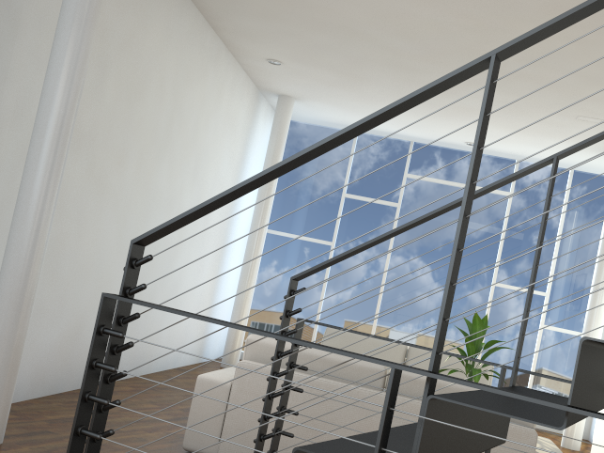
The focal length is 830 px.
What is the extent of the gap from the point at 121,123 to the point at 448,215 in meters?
4.25

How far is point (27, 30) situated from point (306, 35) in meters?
2.36

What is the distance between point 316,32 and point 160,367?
2.60 meters

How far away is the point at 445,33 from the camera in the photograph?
189 inches

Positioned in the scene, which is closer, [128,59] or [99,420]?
[99,420]

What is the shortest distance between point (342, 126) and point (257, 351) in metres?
4.69

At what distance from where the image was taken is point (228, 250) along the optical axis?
23.9 feet

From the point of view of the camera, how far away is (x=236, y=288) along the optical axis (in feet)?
25.8

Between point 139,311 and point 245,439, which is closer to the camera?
point 245,439

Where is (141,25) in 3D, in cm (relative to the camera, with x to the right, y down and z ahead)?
(-87, -108, 449)

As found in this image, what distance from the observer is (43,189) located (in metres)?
3.11

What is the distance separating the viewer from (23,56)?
3.37 meters

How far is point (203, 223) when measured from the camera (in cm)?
636

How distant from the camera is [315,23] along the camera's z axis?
16.8 feet

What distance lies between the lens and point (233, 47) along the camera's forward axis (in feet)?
19.8

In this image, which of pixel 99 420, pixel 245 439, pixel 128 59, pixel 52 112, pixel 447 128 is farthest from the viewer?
pixel 447 128

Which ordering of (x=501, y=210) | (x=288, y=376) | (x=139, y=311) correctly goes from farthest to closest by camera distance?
(x=501, y=210) > (x=139, y=311) > (x=288, y=376)

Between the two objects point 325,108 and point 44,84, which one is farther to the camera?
point 325,108

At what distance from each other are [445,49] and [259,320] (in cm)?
386

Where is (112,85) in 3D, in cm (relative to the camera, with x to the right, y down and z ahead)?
(-98, -72, 427)

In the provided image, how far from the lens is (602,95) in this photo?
211 inches

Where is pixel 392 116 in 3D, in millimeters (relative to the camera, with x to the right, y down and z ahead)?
(185, -227, 1718)

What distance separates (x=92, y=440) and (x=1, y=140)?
1.84m
